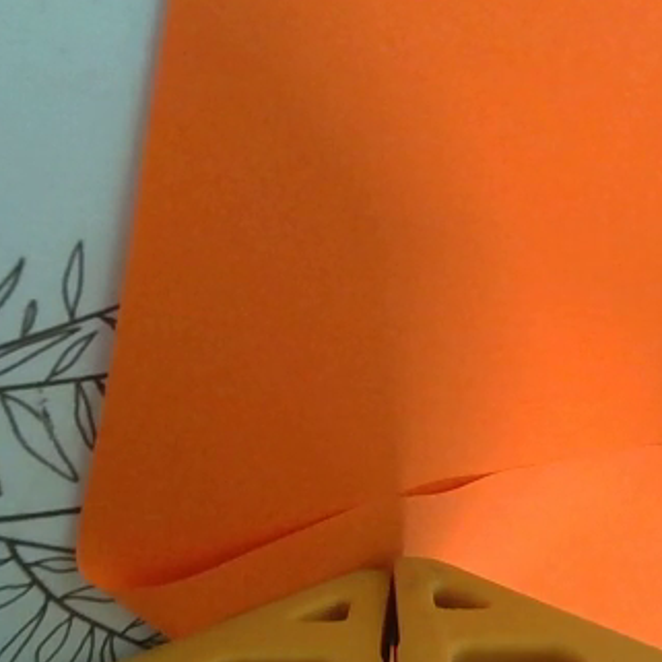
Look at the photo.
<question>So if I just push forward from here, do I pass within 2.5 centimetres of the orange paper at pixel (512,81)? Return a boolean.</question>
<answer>false</answer>
